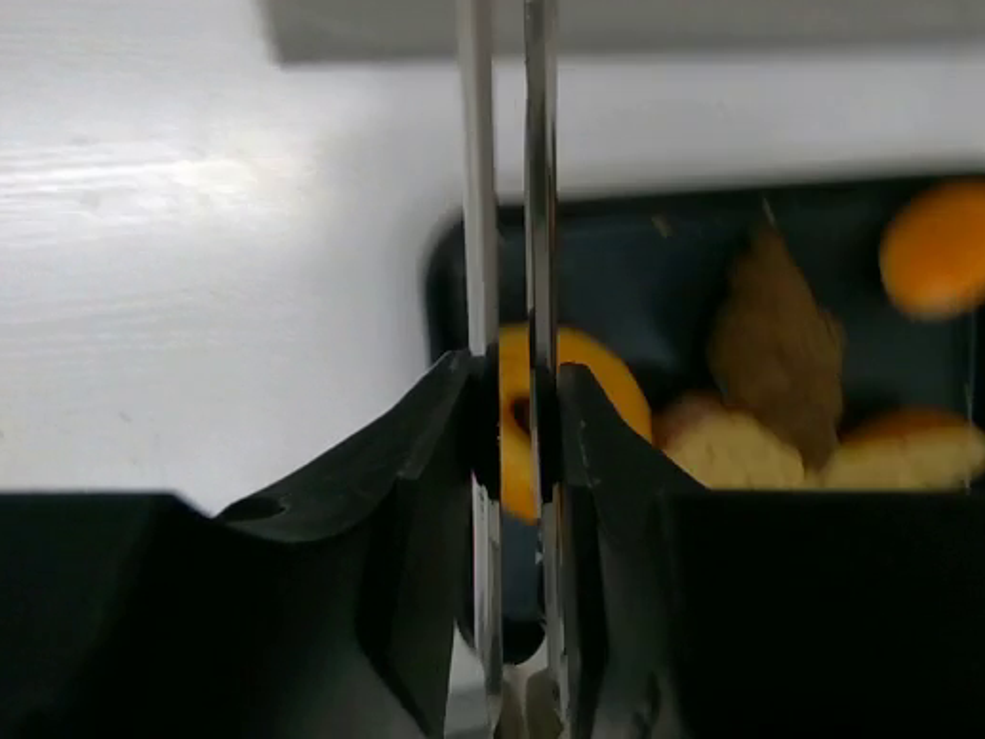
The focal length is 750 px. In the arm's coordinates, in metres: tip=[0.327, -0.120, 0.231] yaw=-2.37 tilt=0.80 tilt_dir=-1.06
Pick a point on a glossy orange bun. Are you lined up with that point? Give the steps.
Glossy orange bun: at (953, 244)
Where the gripper would land if lowered straight down: (415, 270)
Error right in the picture ≈ 0.267 m
Error up in the picture ≈ 0.014 m
Picture right, in the arm's axes = (cos(yaw), sin(yaw)) = (cos(-2.37), sin(-2.37)) = (-0.717, -0.697)
Picture up, in the arm's axes = (-sin(yaw), cos(yaw)) = (0.697, -0.717)
Move = error right * picture right + error up * picture up = 0.267 * (-0.717, -0.697) + 0.014 * (0.697, -0.717) = (-0.182, -0.196) m
Target = tip + move = (0.327, -0.120) + (-0.182, -0.196) = (0.145, -0.316) m
Length of the move = sqrt((-0.182)^2 + (-0.196)^2) = 0.267 m
Lined up (within 0.02 m)? 0.267 >= 0.02, so no
